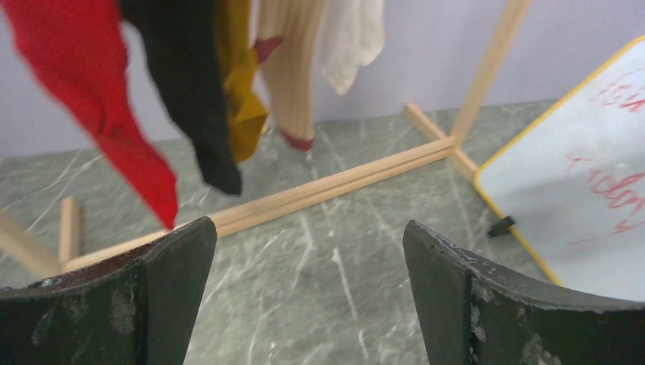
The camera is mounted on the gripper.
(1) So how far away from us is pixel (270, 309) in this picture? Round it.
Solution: roughly 0.40 m
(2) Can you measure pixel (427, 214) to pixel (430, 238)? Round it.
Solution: roughly 0.41 m
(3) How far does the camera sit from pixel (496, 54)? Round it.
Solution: roughly 0.43 m
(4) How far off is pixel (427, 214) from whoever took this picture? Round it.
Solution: roughly 0.50 m
